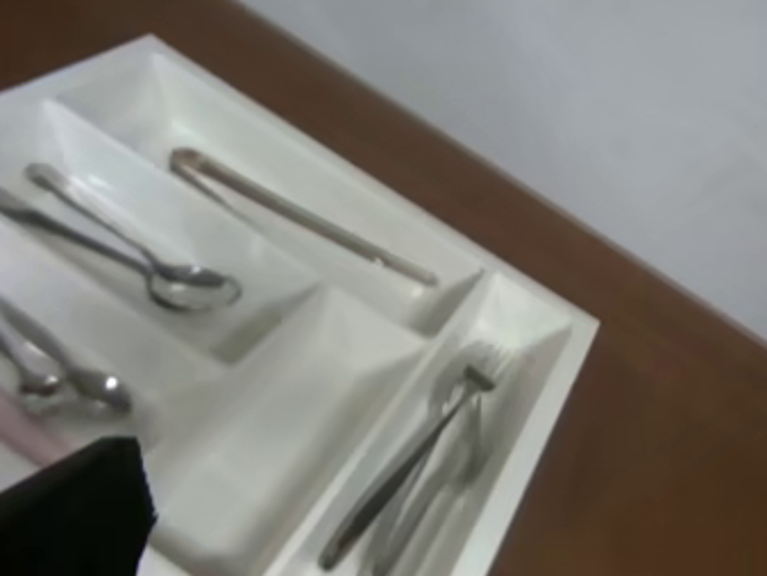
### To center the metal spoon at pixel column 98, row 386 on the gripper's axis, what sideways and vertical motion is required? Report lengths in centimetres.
To center the metal spoon at pixel column 98, row 386 on the tool axis, the gripper moves 22.8 centimetres to the left and 19.8 centimetres down.

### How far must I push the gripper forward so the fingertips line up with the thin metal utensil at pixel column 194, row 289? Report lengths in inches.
13.6 inches forward.

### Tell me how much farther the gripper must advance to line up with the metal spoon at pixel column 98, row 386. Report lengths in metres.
About 0.265 metres, forward only.

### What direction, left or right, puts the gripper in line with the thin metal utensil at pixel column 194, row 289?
I'm going with left.

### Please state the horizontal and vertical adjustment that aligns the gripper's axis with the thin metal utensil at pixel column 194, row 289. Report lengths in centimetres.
It's 19.9 centimetres to the left and 18.0 centimetres down in the gripper's frame.

